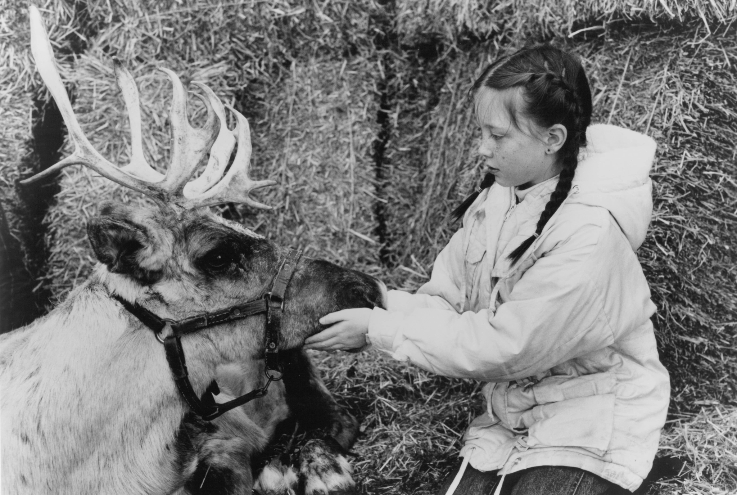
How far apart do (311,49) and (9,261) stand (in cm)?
248

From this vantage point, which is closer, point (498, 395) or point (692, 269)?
point (498, 395)

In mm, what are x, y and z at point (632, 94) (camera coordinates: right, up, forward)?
(1576, 915, 3773)

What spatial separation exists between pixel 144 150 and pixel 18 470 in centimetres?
234

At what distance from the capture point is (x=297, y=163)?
4.54 m

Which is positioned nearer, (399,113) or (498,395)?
(498,395)

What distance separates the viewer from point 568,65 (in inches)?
102

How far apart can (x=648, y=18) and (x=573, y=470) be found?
265 cm

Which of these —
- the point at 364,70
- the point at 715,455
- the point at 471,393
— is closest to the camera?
the point at 715,455

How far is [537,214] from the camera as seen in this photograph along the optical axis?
9.00 feet

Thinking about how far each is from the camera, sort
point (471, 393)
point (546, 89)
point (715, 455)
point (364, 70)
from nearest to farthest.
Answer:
point (546, 89) → point (715, 455) → point (471, 393) → point (364, 70)

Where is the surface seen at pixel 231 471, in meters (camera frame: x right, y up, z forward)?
(-0.61, -1.00, 2.80)

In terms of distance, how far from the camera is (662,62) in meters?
3.71

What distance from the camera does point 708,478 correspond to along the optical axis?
123 inches

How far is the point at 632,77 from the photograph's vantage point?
12.4ft

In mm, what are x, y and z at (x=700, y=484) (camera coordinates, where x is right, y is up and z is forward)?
(1600, -1138, 3037)

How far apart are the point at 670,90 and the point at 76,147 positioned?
318 centimetres

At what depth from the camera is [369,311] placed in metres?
2.70

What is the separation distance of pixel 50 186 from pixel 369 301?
110 inches

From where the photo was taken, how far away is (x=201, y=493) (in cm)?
273

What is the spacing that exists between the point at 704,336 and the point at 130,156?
3.62m

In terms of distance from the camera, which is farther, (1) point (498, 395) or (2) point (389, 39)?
(2) point (389, 39)

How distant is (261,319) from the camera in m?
2.74
